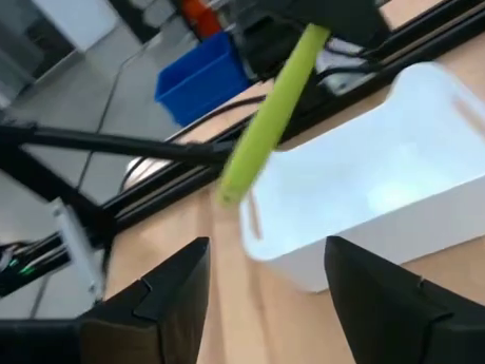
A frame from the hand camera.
Input: How should the jaws travel relative to themselves to get to the green spatula (centimeters)?
Output: 0.8 cm to the right, 3.6 cm up, 7.8 cm forward
Input: Say the depth of the white tray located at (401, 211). Give it in centimeters.
Output: 22.1 cm
Input: Am I to the right of the white tray, meaning I should slide left? (yes/no)
Output: No
